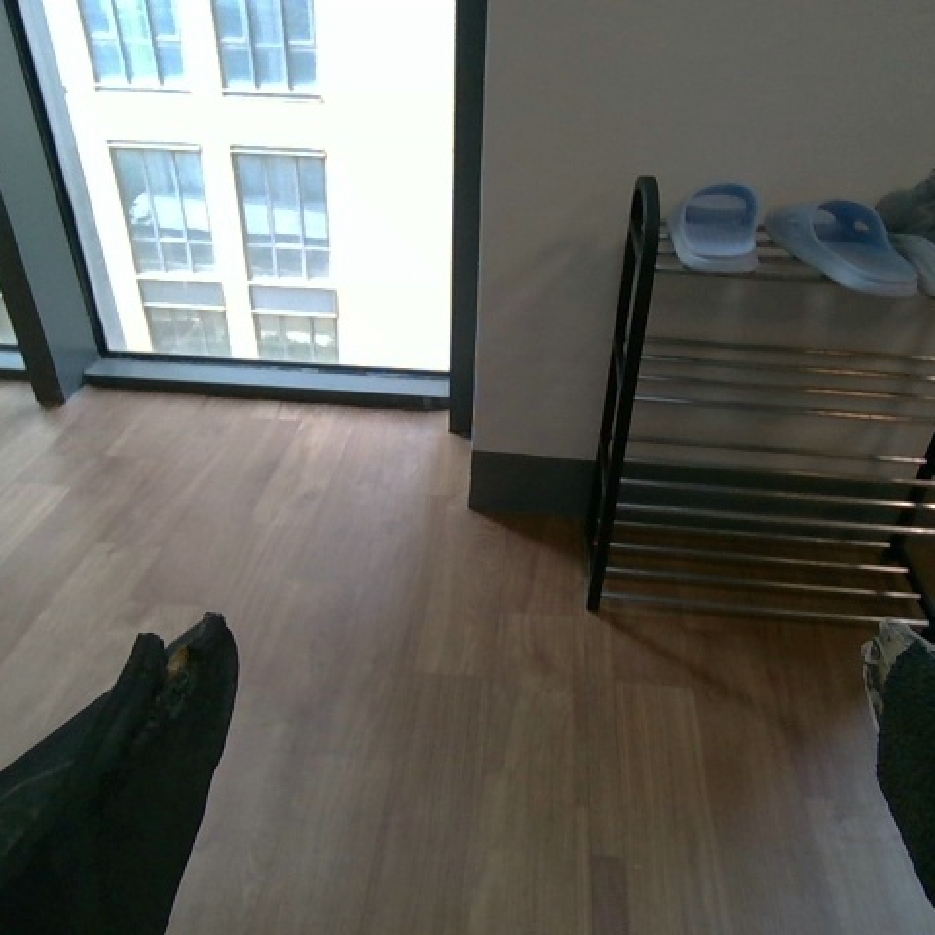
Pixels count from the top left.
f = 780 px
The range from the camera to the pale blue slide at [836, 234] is 0.815 m.
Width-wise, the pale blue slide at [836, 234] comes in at 0.082 m.
